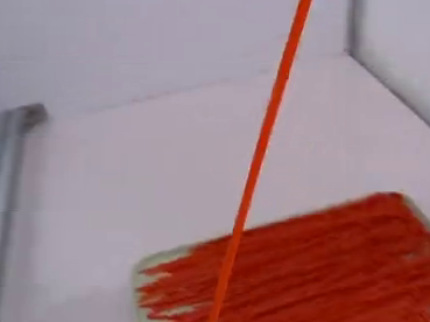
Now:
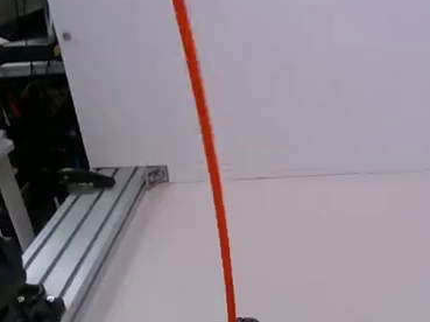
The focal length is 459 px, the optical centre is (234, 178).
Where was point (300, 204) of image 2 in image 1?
[189, 116]
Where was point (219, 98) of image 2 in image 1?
[86, 21]
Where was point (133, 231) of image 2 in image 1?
[29, 175]
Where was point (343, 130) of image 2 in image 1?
[214, 37]
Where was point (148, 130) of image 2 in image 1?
[14, 67]
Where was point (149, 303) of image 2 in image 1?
[73, 239]
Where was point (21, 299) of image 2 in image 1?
out of view
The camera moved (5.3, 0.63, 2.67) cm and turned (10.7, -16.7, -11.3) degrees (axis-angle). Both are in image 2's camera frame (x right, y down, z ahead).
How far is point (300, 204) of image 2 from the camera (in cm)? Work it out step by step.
Match in image 1: (189, 116)
Lens distortion: small
Corrected for the turn = (189, 116) rotated by (-10.7, 16.7, 11.3) degrees = (328, 208)
Disparity in x = 328 − 300 = 28 px
Pixels from centre = 328 − 234 = 94 px
Depth = (focal length × move right − pixels from centre × move ahead) / disparity = (459 × 5.3 − 94 × 2.67) / 28 = (2432.7 − 250.98) / 28 = 2181.72 / 28 = 77.9 cm
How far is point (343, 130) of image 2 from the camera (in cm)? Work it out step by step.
Match in image 1: (214, 37)
Lens distortion: small
Corrected for the turn = (214, 37) rotated by (-10.7, 16.7, 11.3) degrees = (368, 135)
Disparity in x = 368 − 343 = 25 px
Pixels from centre = 368 − 234 = 134 px
Depth = (focal length × move right − pixels from centre × move ahead) / disparity = (459 × 5.3 − 134 × 2.67) / 25 = (2432.7 − 357.78) / 25 = 2074.92 / 25 = 83.0 cm
